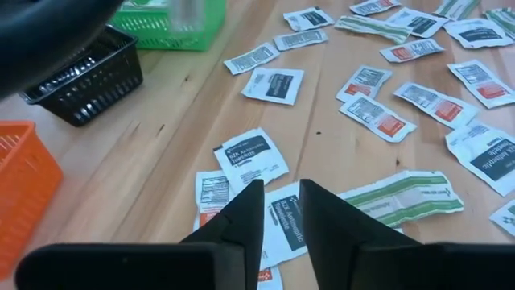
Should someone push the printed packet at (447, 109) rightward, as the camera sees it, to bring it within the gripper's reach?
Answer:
No.
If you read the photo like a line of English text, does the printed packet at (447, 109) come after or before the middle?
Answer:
After.
